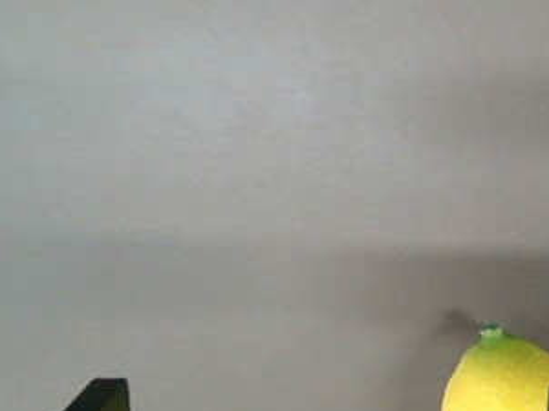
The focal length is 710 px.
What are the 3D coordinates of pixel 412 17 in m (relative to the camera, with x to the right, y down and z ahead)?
(0.059, -0.081, 0.295)

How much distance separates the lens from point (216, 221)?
1.081 ft

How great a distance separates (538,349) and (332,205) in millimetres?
106

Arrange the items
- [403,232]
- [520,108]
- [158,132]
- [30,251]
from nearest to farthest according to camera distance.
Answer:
1. [520,108]
2. [403,232]
3. [158,132]
4. [30,251]

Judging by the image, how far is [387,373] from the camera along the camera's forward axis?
1.050ft

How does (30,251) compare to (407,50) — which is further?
(30,251)

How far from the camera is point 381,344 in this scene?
12.55 inches

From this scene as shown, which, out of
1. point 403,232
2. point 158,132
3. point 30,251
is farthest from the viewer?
point 30,251

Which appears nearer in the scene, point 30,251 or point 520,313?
point 520,313

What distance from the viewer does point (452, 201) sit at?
0.302 m

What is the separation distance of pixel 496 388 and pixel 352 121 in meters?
0.125

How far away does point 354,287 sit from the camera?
318 millimetres

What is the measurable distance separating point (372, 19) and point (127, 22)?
0.111 m

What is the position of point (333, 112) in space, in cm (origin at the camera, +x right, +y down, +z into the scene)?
(2.6, -4.1, 30.9)

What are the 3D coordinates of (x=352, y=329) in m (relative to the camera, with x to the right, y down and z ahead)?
(0.035, 0.055, 0.321)

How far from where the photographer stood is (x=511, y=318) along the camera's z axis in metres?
0.303

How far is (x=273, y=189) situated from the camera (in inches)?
12.64

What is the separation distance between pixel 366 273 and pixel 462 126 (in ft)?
0.253

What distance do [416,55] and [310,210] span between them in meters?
0.083

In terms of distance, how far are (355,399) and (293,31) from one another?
0.547ft

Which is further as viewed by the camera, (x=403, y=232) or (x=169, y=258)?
(x=169, y=258)

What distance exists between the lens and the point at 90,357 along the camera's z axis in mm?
354

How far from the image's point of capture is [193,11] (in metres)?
0.319
